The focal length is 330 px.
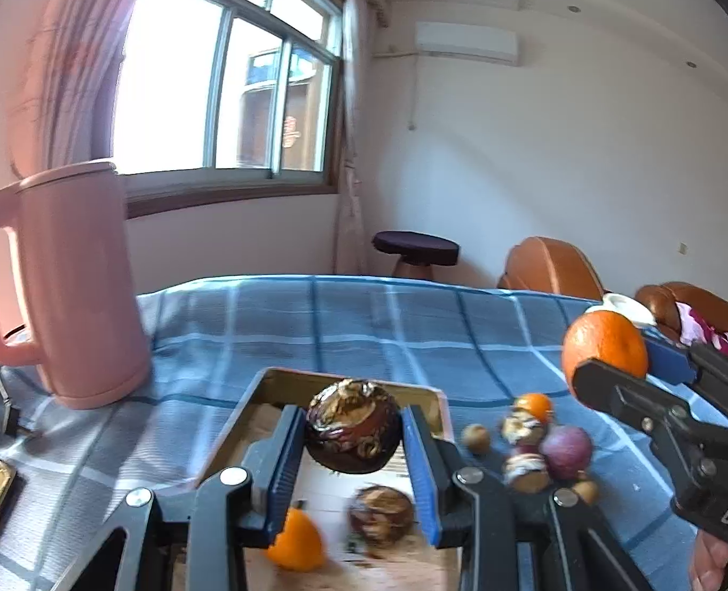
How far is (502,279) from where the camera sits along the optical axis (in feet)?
7.162

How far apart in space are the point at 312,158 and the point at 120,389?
2.181m

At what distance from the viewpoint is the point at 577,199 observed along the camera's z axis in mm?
2029

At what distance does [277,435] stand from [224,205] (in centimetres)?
142.4

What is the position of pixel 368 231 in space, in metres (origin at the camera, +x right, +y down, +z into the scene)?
(0.039, -0.531, 2.660)

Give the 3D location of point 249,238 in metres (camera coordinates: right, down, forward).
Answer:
(-0.561, -0.290, 1.532)

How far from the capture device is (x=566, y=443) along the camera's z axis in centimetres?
19.9

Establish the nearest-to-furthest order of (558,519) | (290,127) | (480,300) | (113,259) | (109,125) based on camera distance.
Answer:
(558,519) < (113,259) < (480,300) < (109,125) < (290,127)

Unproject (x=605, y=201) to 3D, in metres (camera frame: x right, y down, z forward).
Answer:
(1.860, -0.782, 1.945)

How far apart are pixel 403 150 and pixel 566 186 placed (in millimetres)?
1291

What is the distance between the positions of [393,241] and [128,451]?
1.994m

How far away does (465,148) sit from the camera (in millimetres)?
2225

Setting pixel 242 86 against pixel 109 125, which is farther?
pixel 242 86

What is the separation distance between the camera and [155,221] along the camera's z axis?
3.189 ft

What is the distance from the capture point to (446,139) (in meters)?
2.252

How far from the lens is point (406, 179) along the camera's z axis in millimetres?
2447

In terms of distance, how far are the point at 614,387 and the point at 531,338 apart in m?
0.385

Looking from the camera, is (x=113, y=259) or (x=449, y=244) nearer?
(x=113, y=259)

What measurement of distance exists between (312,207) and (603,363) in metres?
2.094

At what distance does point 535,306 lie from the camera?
476 mm

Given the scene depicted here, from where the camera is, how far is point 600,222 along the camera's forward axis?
2.005m

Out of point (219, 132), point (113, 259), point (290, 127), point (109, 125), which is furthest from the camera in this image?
point (290, 127)

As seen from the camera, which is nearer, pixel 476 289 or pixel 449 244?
pixel 476 289
